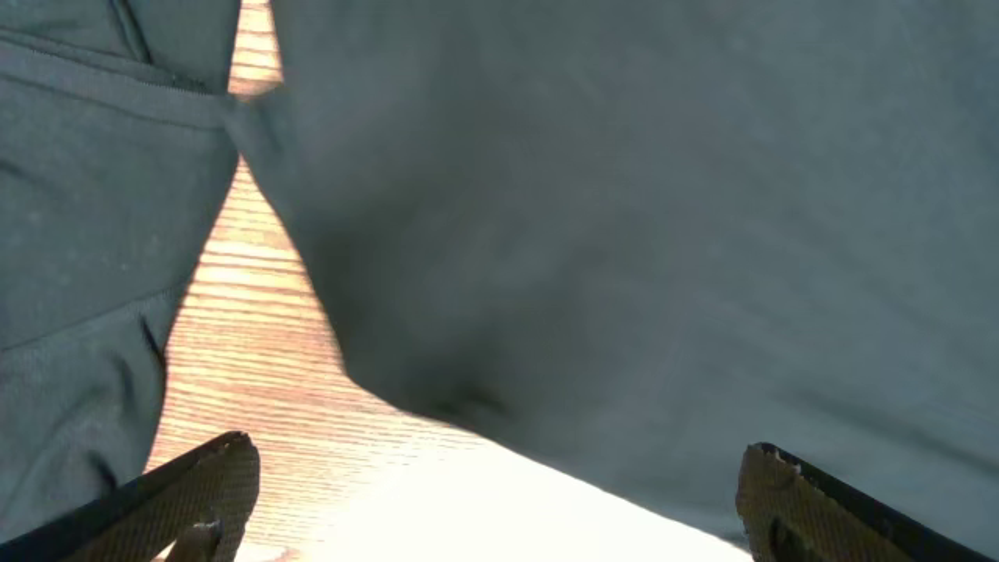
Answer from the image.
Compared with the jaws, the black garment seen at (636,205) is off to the right.
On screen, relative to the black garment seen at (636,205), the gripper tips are lower.
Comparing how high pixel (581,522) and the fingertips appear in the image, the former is lower.
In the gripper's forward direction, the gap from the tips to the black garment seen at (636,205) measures 6.1 in.
